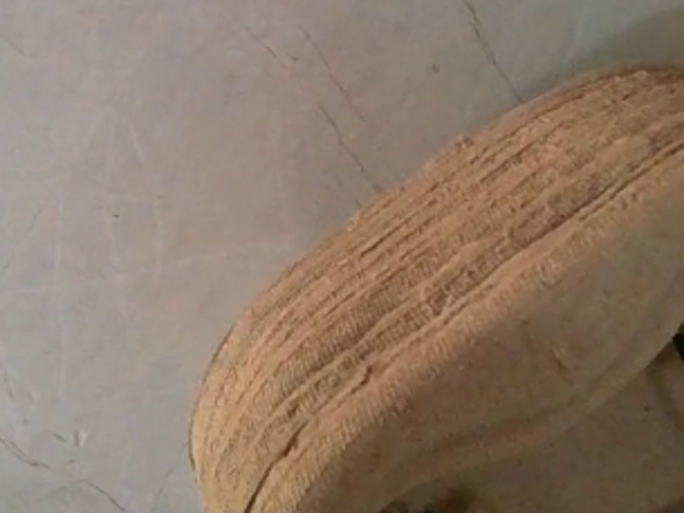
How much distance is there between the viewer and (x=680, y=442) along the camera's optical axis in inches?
5.40

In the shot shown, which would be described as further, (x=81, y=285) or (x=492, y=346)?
(x=81, y=285)

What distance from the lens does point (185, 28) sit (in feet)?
0.506

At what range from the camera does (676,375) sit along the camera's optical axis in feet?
0.436

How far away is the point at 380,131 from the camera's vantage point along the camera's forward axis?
16.6cm

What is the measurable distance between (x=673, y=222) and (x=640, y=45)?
0.098 m

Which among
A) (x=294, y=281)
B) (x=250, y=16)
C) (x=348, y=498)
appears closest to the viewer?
(x=348, y=498)

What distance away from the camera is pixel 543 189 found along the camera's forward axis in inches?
3.66

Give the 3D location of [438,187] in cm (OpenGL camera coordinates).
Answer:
(1.2, 0.9, -11.2)

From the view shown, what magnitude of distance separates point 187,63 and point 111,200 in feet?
0.093

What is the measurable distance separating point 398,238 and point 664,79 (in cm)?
3.9

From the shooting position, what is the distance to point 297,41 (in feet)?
0.521

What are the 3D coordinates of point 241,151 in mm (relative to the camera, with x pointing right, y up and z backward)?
(-19, 19, -162)

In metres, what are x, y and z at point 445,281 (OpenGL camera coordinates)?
(0.010, -0.003, -0.089)

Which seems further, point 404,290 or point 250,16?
point 250,16

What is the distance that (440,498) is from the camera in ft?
0.437

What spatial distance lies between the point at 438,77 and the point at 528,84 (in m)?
0.018

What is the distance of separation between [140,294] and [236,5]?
0.056 m

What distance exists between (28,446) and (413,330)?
0.113 meters

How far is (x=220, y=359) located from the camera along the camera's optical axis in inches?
4.74

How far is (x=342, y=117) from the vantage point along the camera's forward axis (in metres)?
0.164

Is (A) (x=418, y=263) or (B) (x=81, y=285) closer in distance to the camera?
(A) (x=418, y=263)

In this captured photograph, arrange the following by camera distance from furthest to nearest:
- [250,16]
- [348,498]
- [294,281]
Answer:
1. [250,16]
2. [294,281]
3. [348,498]
